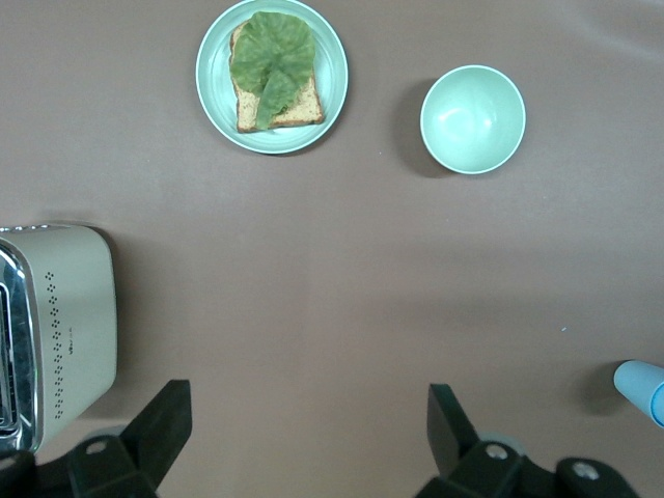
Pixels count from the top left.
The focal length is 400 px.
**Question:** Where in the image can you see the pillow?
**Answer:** I don't see any pillow in this image.

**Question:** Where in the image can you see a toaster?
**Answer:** 78,327

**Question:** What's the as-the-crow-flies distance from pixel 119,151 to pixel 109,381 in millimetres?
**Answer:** Approx. 322 millimetres

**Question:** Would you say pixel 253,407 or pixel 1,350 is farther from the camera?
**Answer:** Pixel 253,407

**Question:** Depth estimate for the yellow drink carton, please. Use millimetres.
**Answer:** I'd need a view that shows the yellow drink carton, and this one doesn't.

